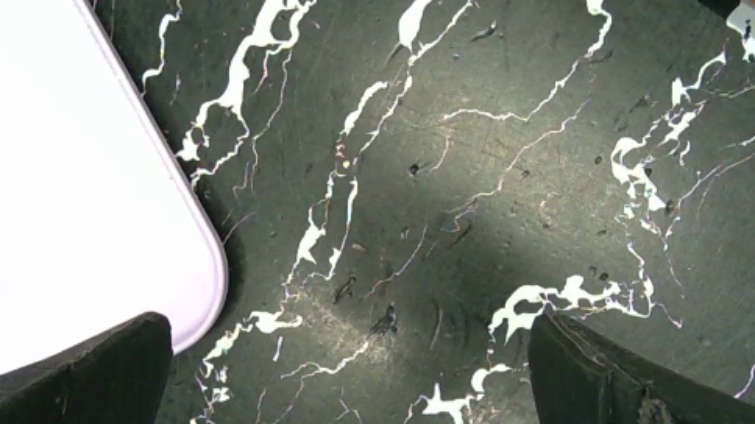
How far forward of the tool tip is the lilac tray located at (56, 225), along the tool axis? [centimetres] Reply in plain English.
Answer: Depth-wise, along the approach, the lilac tray lies in front of the fingers by 10cm.
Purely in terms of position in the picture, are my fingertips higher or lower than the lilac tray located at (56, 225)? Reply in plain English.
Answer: In the picture, the fingertips appear lower than the lilac tray located at (56, 225).
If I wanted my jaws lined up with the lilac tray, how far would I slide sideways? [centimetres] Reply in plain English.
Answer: I need to move sideways to line up with the lilac tray, and the move is 13cm to the left.
